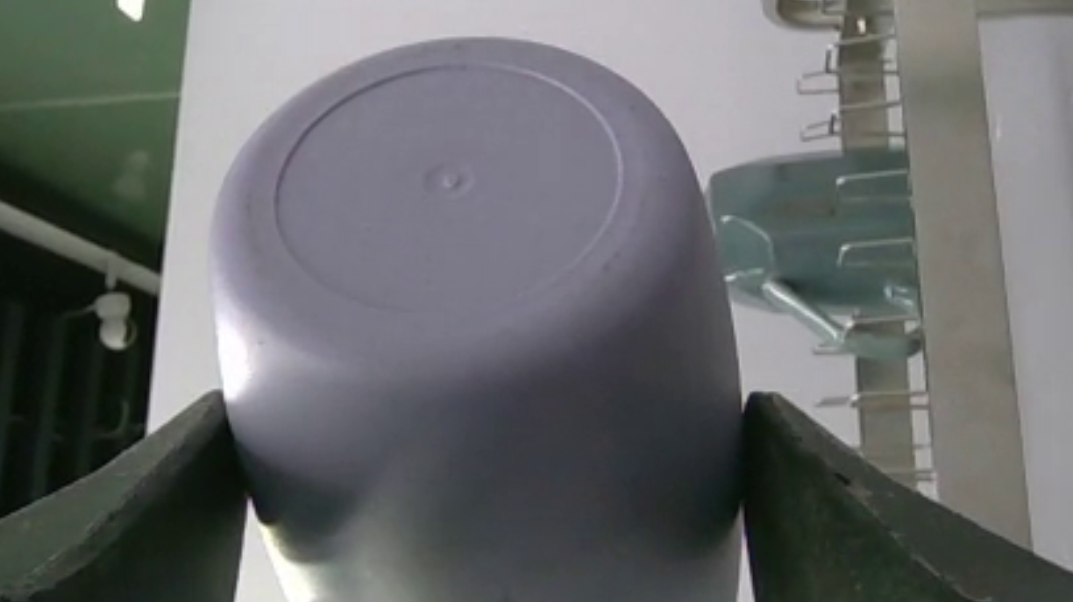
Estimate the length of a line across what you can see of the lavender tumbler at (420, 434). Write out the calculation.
Real size ≈ 6.0 cm
Endpoints: (245, 464), (738, 382)
Size in pixels = √((738 − 245)² + (464 − 382)²) = 500 px
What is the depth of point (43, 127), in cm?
179.8
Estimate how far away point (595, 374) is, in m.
0.104
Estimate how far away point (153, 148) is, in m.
1.883
